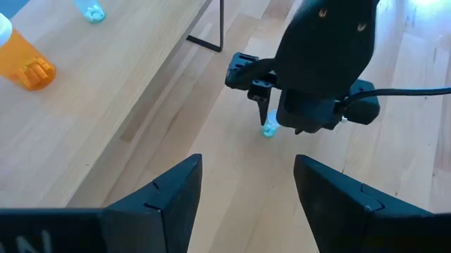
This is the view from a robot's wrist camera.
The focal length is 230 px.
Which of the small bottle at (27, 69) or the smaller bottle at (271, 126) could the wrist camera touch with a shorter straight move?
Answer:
the small bottle
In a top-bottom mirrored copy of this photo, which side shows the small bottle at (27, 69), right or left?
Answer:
left
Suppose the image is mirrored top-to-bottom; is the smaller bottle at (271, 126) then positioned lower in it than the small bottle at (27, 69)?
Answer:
no
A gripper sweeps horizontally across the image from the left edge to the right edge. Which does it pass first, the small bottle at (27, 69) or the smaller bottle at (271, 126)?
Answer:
the small bottle
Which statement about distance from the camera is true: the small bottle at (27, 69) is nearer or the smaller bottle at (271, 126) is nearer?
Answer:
the small bottle is nearer
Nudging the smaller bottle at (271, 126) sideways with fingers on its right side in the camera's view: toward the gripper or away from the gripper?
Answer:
toward the gripper
